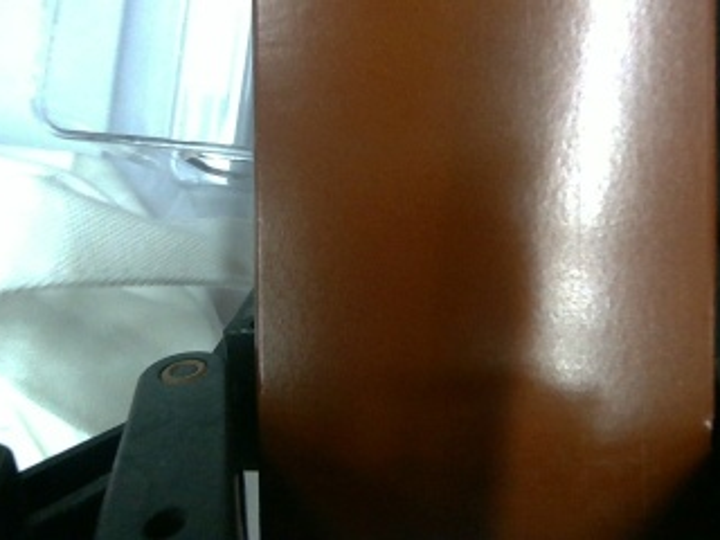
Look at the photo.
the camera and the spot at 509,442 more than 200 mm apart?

No.

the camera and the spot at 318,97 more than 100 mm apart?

No.

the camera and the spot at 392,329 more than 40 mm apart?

Yes.

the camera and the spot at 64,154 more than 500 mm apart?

No.

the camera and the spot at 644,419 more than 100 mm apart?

No.

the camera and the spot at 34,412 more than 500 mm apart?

No.

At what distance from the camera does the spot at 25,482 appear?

69 mm.

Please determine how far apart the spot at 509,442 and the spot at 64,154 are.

228 mm.

